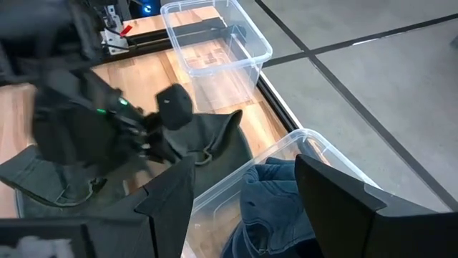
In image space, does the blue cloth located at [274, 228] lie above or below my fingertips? Below.
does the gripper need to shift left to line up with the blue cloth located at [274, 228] No.
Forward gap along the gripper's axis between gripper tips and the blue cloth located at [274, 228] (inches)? 5.2
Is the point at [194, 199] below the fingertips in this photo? Yes.
